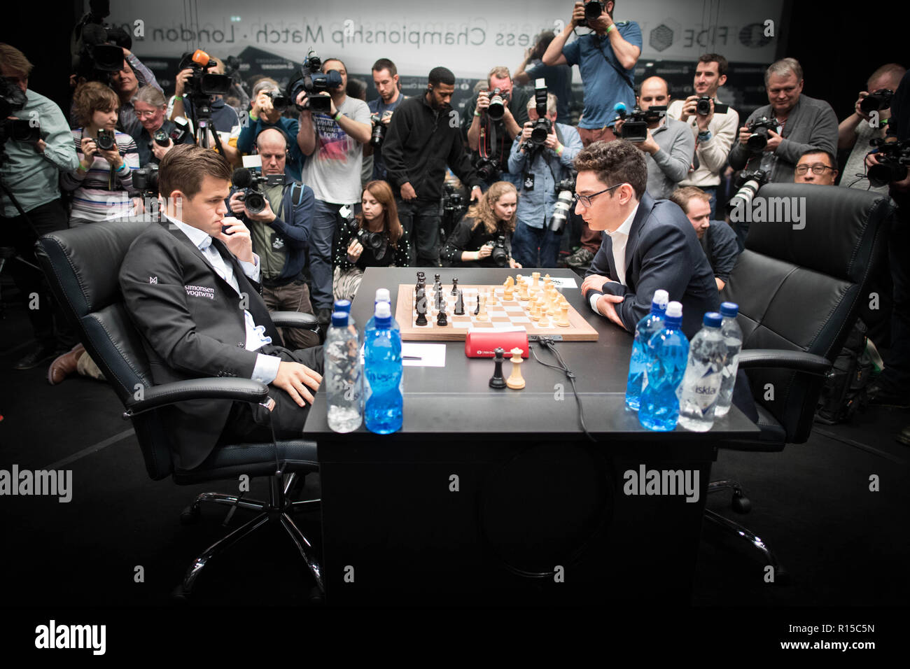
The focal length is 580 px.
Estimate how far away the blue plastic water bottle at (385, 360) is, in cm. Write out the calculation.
Edges: (381, 301), (384, 434)
Physical size ≈ 31.3 cm
Size in the image = sqrt((384 - 381)^2 + (434 - 301)^2) = 133 px
Depth = focal length * physical size / size in the image = 580 * 31.3 / 133 = 136.5 cm
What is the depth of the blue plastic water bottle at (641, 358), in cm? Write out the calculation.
Edges: (660, 289), (626, 406)
Physical size ≈ 31.7 cm
Size in the image = sqrt((660 - 626)^2 + (406 - 289)^2) = 122 px
Depth = focal length * physical size / size in the image = 580 * 31.7 / 122 = 150.7 cm
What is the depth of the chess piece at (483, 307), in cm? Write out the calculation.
Edges: (482, 293), (482, 322)
Physical size ≈ 10.6 cm
Size in the image = 322 - 293 = 29 px
Depth = focal length * physical size / size in the image = 580 * 10.6 / 29 = 212.0 cm
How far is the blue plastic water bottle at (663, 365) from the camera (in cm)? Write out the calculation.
Edges: (675, 301), (654, 431)
Physical size ≈ 32.0 cm
Size in the image = sqrt((675 - 654)^2 + (431 - 301)^2) = 132 px
Depth = focal length * physical size / size in the image = 580 * 32.0 / 132 = 140.6 cm
